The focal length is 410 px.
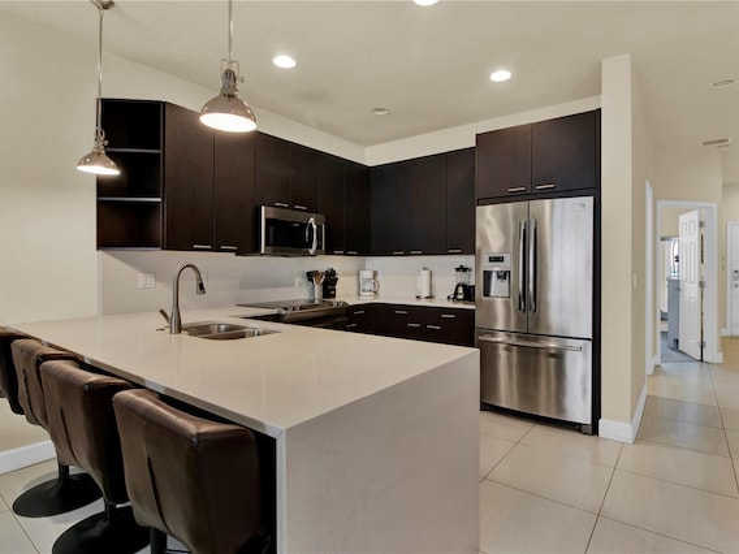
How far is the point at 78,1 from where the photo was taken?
2366mm

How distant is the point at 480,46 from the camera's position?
2.77 m

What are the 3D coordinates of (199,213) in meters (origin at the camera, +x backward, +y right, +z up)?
(-3.13, -1.28, 0.48)

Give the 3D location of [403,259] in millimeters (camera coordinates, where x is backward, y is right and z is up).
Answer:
(-4925, 410, 210)

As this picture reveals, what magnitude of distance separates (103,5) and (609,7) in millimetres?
2893

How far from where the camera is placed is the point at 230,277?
375cm

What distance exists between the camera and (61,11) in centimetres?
246

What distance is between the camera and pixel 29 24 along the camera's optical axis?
8.50 feet

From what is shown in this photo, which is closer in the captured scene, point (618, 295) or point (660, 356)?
point (618, 295)

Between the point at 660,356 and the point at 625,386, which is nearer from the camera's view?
the point at 625,386

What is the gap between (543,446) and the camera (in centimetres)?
287

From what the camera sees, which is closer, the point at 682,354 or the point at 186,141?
the point at 186,141

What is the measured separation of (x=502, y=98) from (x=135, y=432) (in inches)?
145

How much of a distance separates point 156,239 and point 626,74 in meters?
3.53

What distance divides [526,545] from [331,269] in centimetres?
324

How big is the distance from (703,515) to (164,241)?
3.54 m

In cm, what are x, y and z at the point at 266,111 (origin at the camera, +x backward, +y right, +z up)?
(-399, -99, 160)

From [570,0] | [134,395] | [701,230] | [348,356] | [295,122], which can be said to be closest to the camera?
[134,395]

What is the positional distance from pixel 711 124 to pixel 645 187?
1.15 m

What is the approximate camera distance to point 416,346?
5.95ft

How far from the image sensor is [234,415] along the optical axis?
1.04 m

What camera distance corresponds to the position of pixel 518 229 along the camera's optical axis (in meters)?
3.32

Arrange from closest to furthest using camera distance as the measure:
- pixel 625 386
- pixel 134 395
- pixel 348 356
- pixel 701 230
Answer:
pixel 134 395, pixel 348 356, pixel 625 386, pixel 701 230
